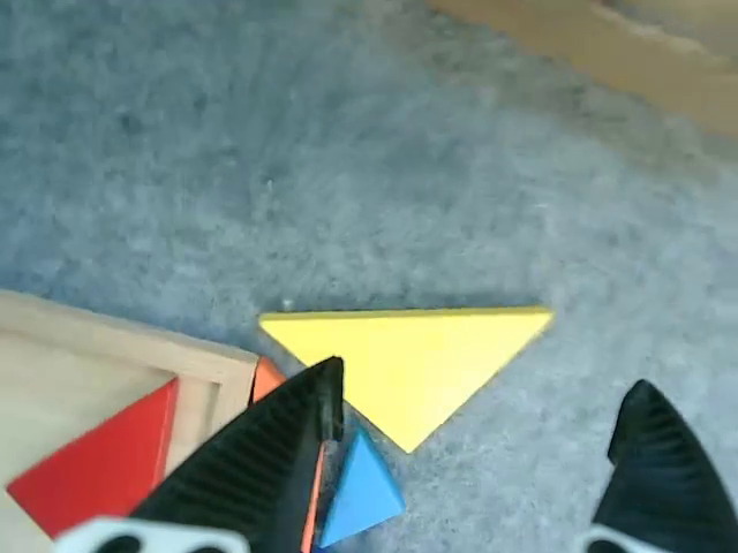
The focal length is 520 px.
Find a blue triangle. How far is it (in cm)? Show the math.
Location: (360, 490)
Opposite edges: (336, 487), (404, 509)
Apparent size = √((404 - 336)² + (509 - 487)²) = 71 px
Physical size ≈ 2.6 cm
Distance = focal length · physical size / apparent size = 520 · 2.6 / 71 = 19.0 cm
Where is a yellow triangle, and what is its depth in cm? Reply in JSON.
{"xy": [411, 357], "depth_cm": 17.2}
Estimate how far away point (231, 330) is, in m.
0.18
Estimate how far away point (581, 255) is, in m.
0.18
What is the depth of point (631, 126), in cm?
17.0
